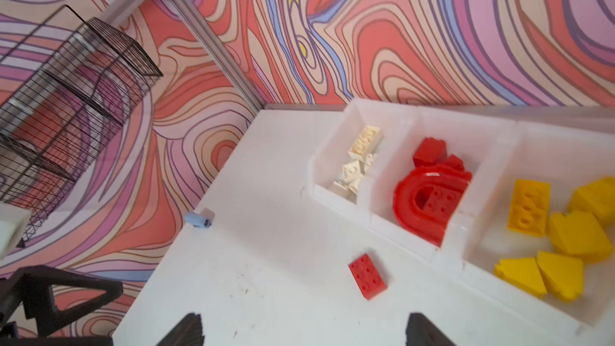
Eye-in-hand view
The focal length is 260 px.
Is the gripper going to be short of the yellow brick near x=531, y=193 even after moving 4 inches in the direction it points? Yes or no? yes
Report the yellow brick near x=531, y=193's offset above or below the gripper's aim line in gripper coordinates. 2.2 inches down
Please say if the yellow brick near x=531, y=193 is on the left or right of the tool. right
